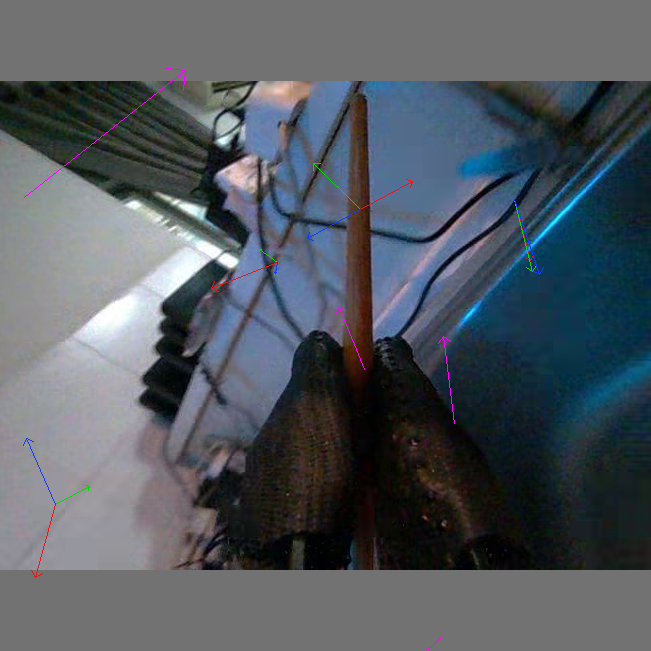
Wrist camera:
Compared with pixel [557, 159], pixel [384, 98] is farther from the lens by 5.9 cm.
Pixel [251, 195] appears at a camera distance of 47.5 cm.
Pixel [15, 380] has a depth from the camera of 90.0 cm.
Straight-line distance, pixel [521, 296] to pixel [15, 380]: 103.4 cm.
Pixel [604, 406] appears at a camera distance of 36.1 cm.
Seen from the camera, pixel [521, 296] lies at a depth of 36.0 cm.
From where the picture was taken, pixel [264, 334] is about 60.2 cm away.
